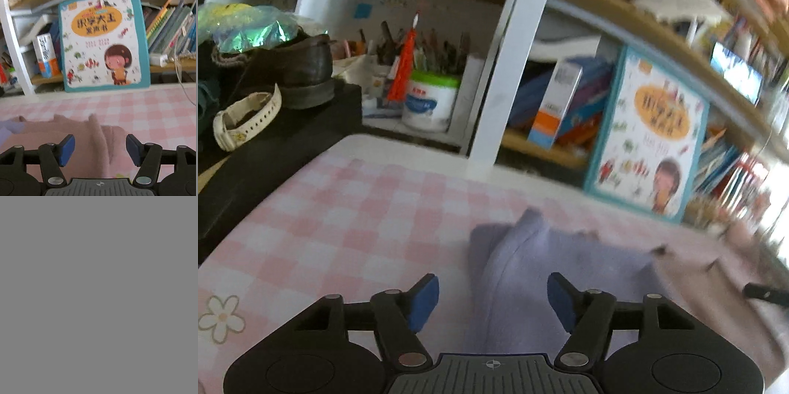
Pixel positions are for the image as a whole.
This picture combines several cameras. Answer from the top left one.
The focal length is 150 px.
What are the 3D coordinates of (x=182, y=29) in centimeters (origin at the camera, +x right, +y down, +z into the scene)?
(24.8, -20.4, 36.0)

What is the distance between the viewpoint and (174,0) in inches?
12.74

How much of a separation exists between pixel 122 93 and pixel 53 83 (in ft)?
0.977

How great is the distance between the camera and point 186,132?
200 mm

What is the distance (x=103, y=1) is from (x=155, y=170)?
0.420 metres

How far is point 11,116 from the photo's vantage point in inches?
15.12

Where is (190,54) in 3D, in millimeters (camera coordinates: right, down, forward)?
(270, -130, 364)

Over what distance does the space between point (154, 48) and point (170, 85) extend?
129mm

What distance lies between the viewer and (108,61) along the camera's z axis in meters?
0.384

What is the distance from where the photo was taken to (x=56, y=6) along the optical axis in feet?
1.624

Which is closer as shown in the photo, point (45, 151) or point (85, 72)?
point (45, 151)

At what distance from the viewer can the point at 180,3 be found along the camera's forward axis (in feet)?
1.075

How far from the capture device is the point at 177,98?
290 millimetres

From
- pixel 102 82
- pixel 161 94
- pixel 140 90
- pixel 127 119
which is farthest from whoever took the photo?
pixel 102 82

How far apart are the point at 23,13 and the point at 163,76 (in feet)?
1.777

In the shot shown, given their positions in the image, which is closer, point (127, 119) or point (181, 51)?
point (127, 119)

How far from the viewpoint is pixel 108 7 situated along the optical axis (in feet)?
1.161
